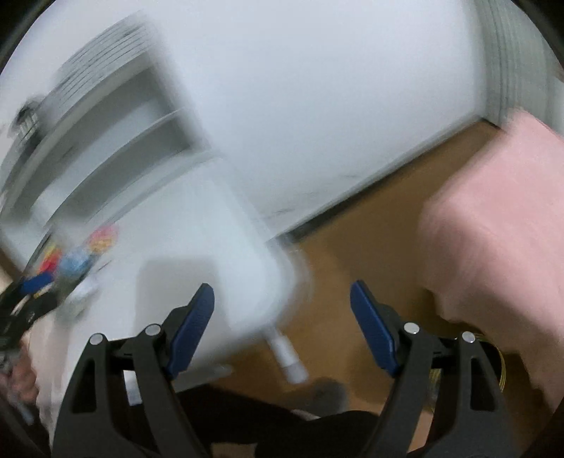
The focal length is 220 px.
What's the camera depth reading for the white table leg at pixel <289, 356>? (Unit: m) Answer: 0.684
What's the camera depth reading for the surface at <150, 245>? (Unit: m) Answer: 0.259
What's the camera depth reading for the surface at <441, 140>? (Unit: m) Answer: 1.252
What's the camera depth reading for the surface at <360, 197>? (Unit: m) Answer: 1.147
